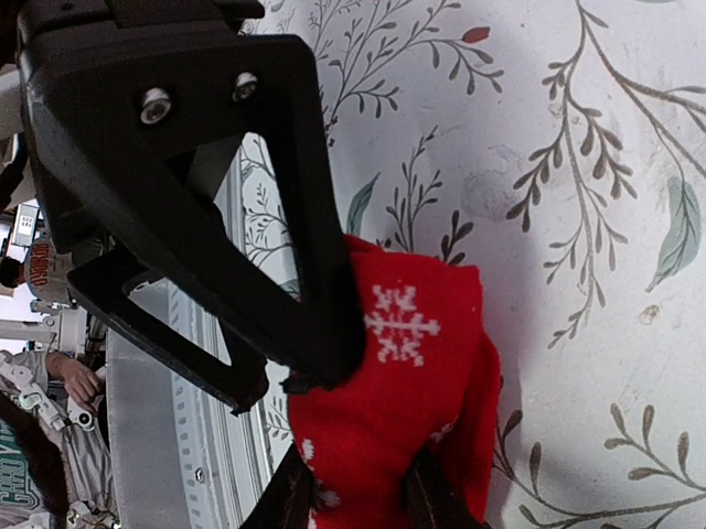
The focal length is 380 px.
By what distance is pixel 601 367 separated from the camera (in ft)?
0.232

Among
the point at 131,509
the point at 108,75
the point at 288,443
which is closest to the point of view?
the point at 108,75

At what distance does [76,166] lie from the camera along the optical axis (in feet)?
0.166

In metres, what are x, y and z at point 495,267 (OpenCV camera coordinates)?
(0.037, 0.001, 0.095)

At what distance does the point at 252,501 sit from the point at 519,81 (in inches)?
8.35

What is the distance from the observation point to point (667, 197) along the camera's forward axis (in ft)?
0.211

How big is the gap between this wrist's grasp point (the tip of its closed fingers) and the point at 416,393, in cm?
3.5

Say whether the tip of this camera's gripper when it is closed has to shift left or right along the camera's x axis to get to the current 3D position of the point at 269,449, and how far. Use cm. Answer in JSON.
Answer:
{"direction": "left", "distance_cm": 4.1}

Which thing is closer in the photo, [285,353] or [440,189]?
[285,353]

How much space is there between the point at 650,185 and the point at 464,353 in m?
0.059

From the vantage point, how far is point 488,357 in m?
0.084

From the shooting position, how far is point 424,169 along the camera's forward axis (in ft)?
0.389

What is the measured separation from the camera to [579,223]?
8.0 centimetres

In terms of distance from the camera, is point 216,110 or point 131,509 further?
point 131,509

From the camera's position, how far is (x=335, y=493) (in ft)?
0.232

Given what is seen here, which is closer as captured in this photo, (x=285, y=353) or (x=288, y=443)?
(x=285, y=353)

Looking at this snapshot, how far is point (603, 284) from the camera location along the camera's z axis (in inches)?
2.91

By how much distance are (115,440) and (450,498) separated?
1.934 feet

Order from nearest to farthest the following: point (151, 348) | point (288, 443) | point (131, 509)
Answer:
point (151, 348) < point (288, 443) < point (131, 509)

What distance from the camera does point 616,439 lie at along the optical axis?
0.064 metres

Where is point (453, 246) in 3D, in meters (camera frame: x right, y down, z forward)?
(0.028, -0.005, 0.106)

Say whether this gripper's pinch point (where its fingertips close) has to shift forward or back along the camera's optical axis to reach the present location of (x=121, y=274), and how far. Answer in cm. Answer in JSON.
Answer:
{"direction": "forward", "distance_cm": 1.8}

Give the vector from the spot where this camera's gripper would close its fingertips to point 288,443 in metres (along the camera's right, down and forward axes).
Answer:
(-0.030, 0.024, 0.052)

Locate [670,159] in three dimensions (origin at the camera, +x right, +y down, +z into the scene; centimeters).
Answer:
(7.4, -2.4, 6.4)

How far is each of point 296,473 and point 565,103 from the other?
114 millimetres

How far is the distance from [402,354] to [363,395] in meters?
0.011
